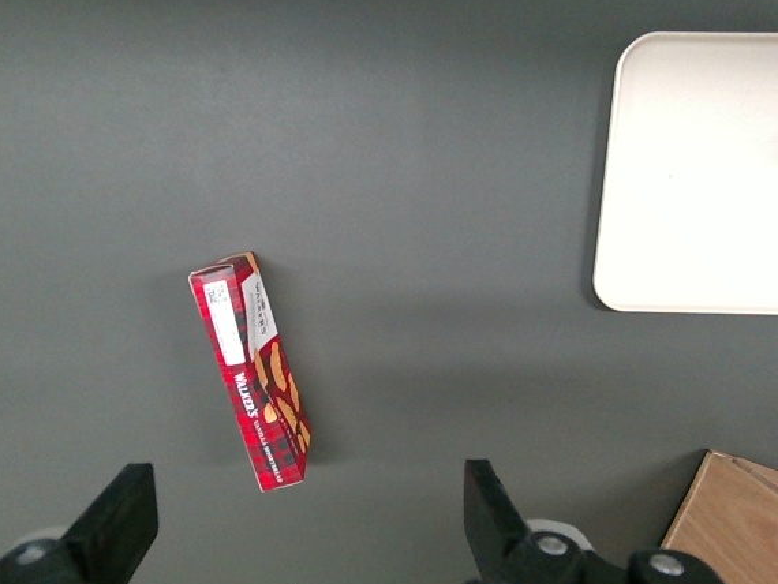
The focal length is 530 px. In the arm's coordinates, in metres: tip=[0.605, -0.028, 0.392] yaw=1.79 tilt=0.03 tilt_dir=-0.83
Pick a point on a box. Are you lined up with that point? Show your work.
Box: at (253, 371)
Going straight down, the gripper lands at: (342, 276)
Gap right in the image ≈ -0.079 m
Gap up in the image ≈ -0.073 m
Image right, in the arm's axes = (cos(yaw), sin(yaw)) = (cos(1.79), sin(1.79)) = (-0.217, 0.976)
Image up, in the arm's axes = (-sin(yaw), cos(yaw)) = (-0.976, -0.217)
Move = gap right × image right + gap up × image up = -0.079 × (-0.217, 0.976) + (-0.073) × (-0.976, -0.217) = (0.088, -0.061) m
Target = tip + move = (0.605, -0.028) + (0.088, -0.061) = (0.693, -0.089) m
Length of the move = √(0.088² + (-0.061)²) = 0.107 m
Lined up (within 0.02 m)? 0.107 ≥ 0.02, so no
